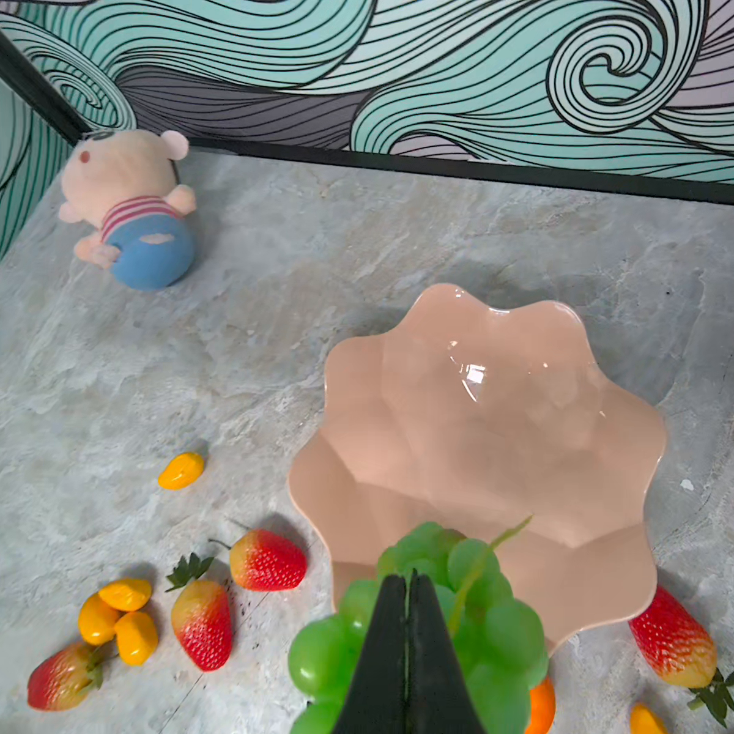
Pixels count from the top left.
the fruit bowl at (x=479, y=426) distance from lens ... 34.8 centimetres.
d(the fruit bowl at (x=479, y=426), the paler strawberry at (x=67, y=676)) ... 36.4 centimetres.
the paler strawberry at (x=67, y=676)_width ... 3.9 centimetres.
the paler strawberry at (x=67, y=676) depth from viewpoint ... 31.1 centimetres.
